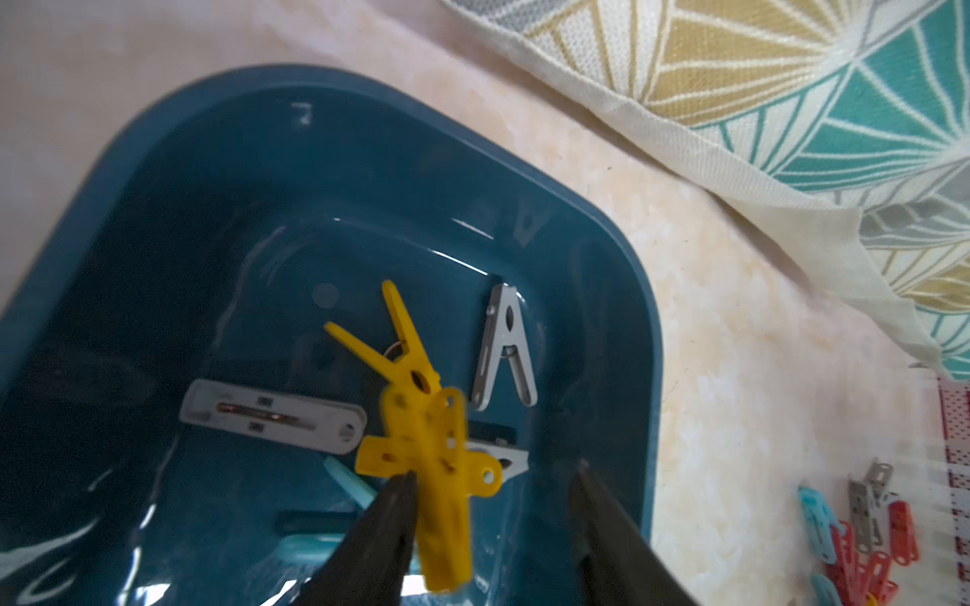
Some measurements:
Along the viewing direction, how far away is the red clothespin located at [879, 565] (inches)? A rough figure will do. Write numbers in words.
thirteen inches
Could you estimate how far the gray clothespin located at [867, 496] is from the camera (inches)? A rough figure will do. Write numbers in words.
twelve inches
